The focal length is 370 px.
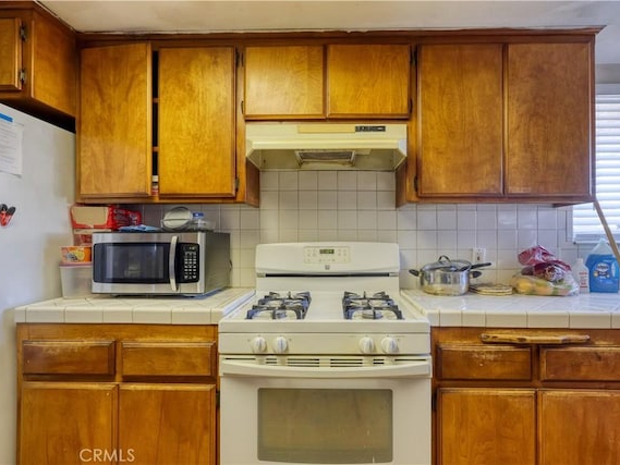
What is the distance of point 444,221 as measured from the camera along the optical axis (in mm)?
2021

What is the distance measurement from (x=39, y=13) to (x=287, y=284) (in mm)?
1615

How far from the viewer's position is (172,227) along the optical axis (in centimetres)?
177

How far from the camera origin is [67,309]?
4.85 feet

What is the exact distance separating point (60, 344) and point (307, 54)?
1.61 metres

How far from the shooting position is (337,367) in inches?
52.1

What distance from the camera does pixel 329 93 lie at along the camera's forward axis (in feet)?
5.65

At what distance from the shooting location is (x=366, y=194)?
2.05 m

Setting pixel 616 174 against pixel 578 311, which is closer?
pixel 578 311

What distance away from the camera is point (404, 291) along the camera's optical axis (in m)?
1.92

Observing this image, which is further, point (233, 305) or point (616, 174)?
point (616, 174)

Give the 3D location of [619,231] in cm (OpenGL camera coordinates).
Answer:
(171, 1, -200)

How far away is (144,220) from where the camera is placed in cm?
210

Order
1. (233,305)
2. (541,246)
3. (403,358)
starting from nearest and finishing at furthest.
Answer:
(403,358) → (233,305) → (541,246)

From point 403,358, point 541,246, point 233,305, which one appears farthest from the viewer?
point 541,246

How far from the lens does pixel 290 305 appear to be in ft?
5.04

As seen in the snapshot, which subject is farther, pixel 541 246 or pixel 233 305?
pixel 541 246

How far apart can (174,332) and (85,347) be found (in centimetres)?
34

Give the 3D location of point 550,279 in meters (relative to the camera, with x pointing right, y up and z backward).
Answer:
(1.14, -0.22, -1.73)

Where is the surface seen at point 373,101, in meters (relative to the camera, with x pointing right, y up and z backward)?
(0.29, 0.61, -1.71)

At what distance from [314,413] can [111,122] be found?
1578 mm

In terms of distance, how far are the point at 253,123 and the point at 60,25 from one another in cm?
96

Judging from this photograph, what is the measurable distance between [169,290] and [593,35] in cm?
224
